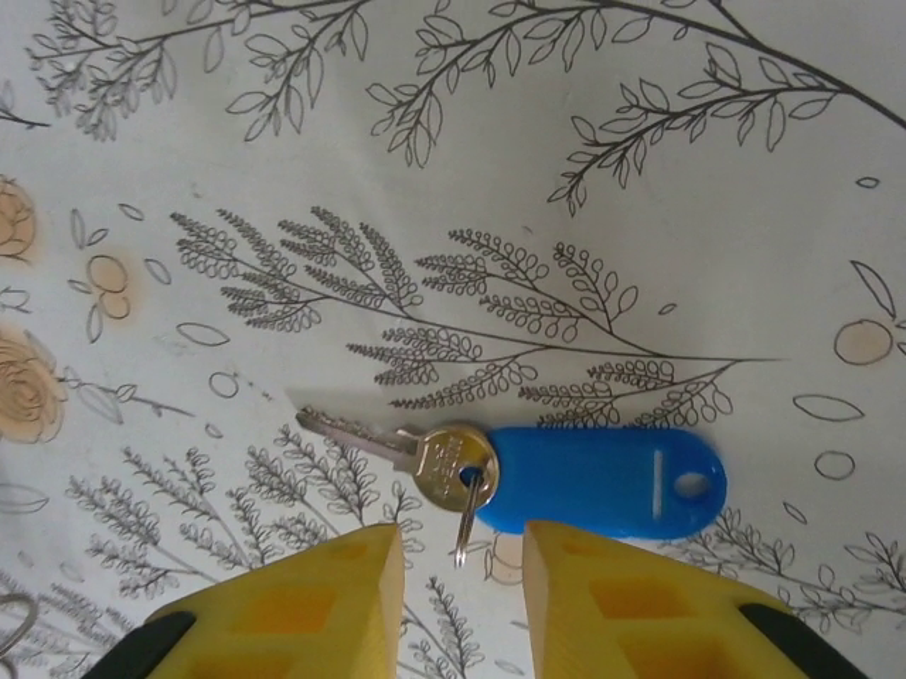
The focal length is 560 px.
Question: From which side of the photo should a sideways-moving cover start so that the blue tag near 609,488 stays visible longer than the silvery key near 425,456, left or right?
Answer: left

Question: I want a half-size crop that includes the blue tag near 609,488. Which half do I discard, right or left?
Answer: left

